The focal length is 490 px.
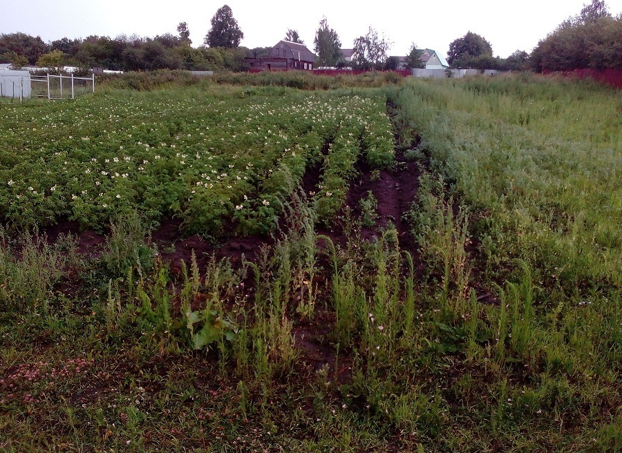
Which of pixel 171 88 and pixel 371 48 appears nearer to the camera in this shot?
pixel 171 88

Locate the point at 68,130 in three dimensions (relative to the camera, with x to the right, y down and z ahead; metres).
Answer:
(-6.05, -2.41, 12.38)

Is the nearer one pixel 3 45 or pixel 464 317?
pixel 464 317

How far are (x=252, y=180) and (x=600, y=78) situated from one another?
20357mm

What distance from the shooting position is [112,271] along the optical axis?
17.4ft

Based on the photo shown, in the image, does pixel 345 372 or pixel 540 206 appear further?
pixel 540 206

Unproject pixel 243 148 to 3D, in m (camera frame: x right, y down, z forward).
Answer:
(-1.37, -1.59, 10.03)

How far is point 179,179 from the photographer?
7660mm

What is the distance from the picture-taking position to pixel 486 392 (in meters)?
3.64

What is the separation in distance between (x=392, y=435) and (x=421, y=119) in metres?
10.6

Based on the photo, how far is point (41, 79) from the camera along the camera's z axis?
2791 cm

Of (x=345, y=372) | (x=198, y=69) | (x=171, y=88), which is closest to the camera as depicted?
(x=345, y=372)

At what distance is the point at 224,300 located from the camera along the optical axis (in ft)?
15.5

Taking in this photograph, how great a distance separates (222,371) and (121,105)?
18.3 m

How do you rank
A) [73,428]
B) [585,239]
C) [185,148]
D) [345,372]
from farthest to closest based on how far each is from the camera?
[185,148] > [585,239] > [345,372] > [73,428]

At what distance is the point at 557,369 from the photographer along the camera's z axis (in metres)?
3.83

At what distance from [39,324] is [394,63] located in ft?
199

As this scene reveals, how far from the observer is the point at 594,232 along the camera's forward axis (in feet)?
19.7

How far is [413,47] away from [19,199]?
60321mm

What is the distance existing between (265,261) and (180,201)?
8.67ft

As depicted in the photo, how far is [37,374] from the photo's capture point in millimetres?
3820

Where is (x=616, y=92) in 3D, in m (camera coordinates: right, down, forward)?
(11.41, -4.99, 17.94)

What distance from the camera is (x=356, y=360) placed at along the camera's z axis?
3.91 meters
